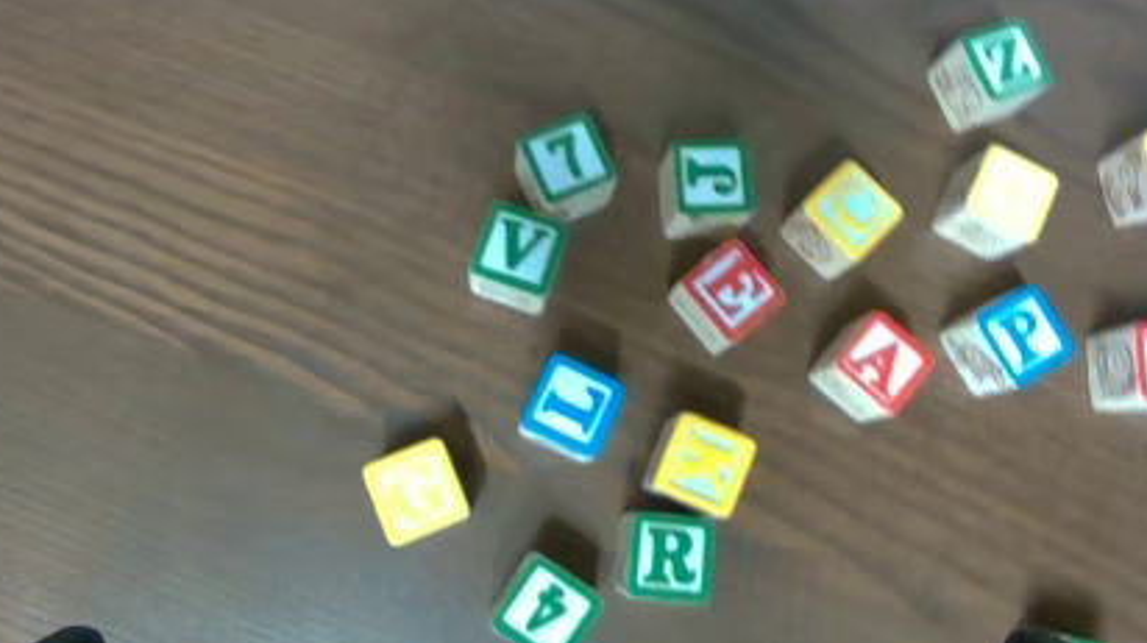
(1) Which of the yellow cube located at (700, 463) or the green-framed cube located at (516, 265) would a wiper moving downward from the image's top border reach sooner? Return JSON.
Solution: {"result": "the green-framed cube"}
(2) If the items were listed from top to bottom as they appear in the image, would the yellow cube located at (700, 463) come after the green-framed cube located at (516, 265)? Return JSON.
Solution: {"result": "yes"}
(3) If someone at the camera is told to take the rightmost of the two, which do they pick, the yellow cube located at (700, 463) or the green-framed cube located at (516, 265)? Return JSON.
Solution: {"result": "the yellow cube"}
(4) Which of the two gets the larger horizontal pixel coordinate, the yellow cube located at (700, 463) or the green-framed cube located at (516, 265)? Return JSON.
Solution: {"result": "the yellow cube"}
